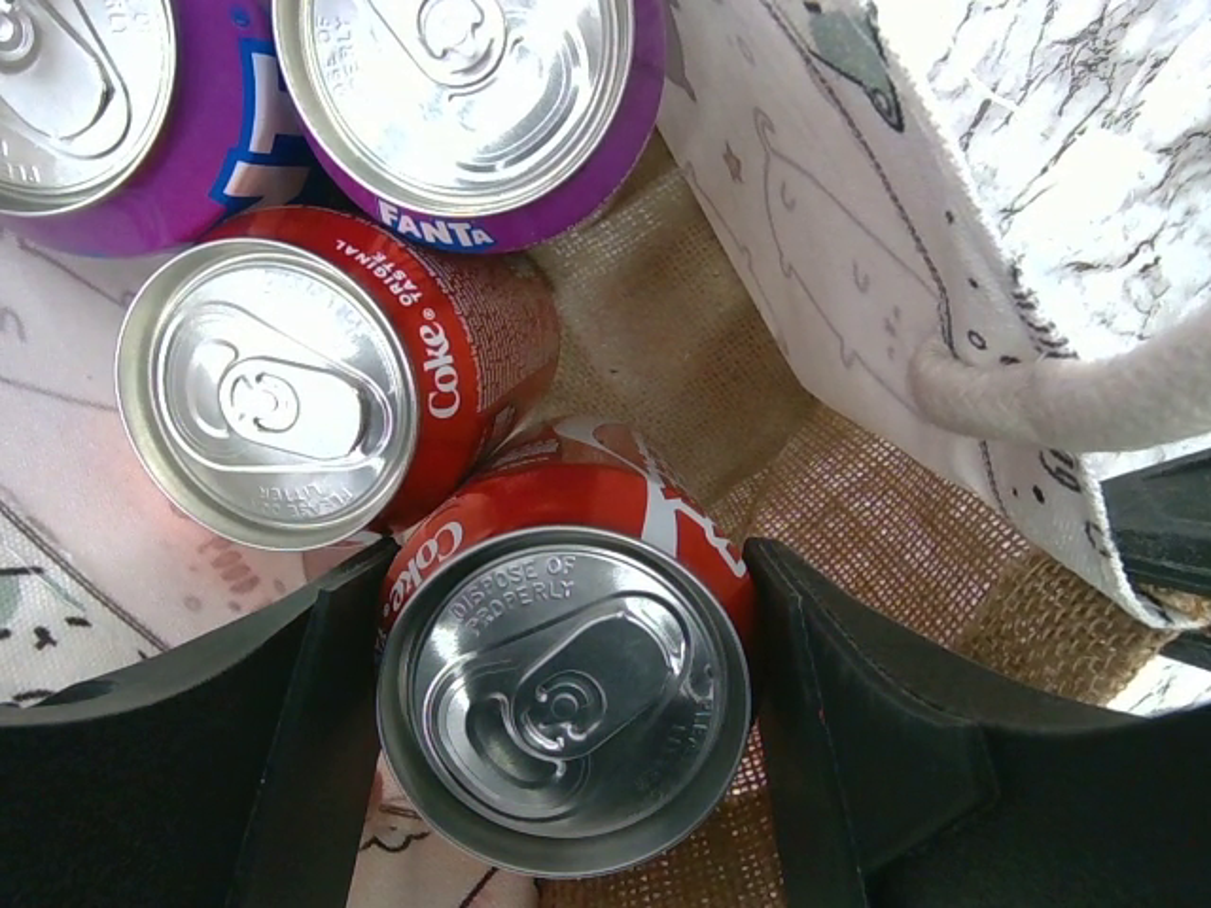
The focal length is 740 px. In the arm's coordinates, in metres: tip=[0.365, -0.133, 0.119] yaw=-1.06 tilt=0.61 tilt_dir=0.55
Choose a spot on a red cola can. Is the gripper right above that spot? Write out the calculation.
Red cola can: pixel (322, 373)
Spot straight below the gripper: (576, 556)
Gap right in the image ≈ -0.040 m
Gap up in the image ≈ 0.039 m
Image right, in the arm's axes = (cos(yaw), sin(yaw)) = (cos(-1.06), sin(-1.06)) = (0.489, -0.872)
Image up, in the arm's axes = (-sin(yaw), cos(yaw)) = (0.872, 0.489)
Move = gap right × image right + gap up × image up = -0.040 × (0.489, -0.872) + 0.039 × (0.872, 0.489) = (0.014, 0.054) m
Target = tip + move = (0.365, -0.133) + (0.014, 0.054) = (0.379, -0.079) m
Length of the move = √(0.014² + 0.054²) = 0.056 m
Lined up (within 0.02 m)? 0.056 ≥ 0.02, so no
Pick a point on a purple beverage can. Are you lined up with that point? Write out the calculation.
Purple beverage can: pixel (481, 123)
Spot straight below the gripper: (576, 556)
Gap right in the image ≈ -0.012 m
Gap up in the image ≈ 0.078 m
Image right, in the arm's axes = (cos(yaw), sin(yaw)) = (cos(-1.06), sin(-1.06)) = (0.489, -0.872)
Image up, in the arm's axes = (-sin(yaw), cos(yaw)) = (0.872, 0.489)
Move = gap right × image right + gap up × image up = -0.012 × (0.489, -0.872) + 0.078 × (0.872, 0.489) = (0.062, 0.049) m
Target = tip + move = (0.365, -0.133) + (0.062, 0.049) = (0.427, -0.084) m
Length of the move = √(0.062² + 0.049²) = 0.079 m
Lined up (within 0.02 m)? 0.079 ≥ 0.02, so no
